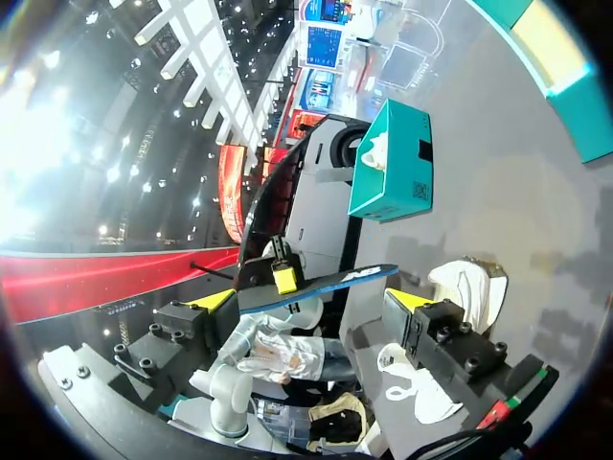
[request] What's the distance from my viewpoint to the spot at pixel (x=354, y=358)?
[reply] about 68.2 centimeters
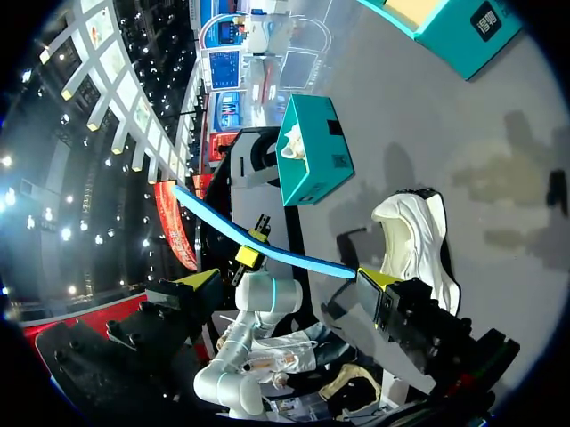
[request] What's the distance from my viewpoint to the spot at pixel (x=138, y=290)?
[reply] about 420.6 centimeters
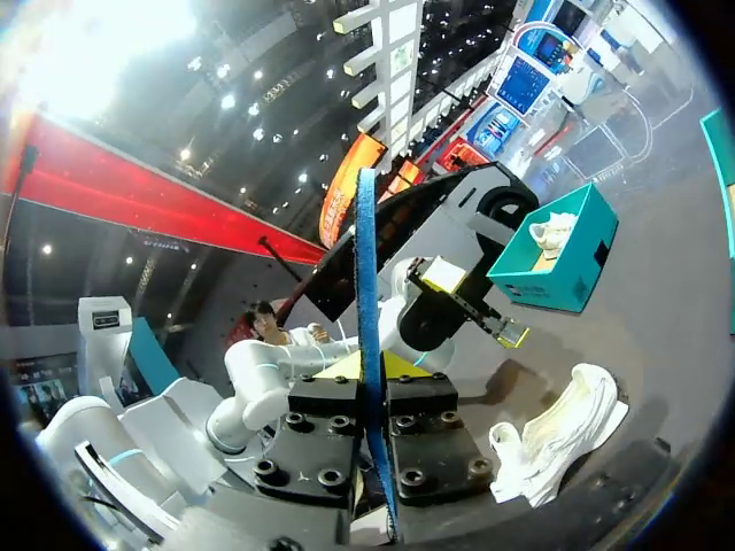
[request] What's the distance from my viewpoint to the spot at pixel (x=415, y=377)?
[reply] about 8.8 centimeters
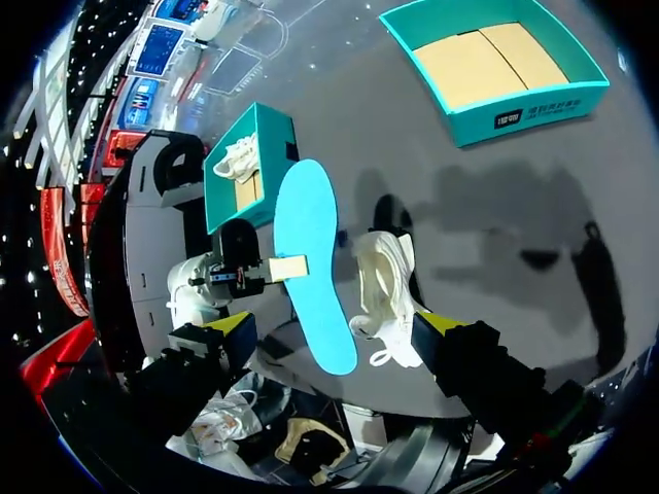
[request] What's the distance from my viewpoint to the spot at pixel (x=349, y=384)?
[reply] about 52.0 centimeters
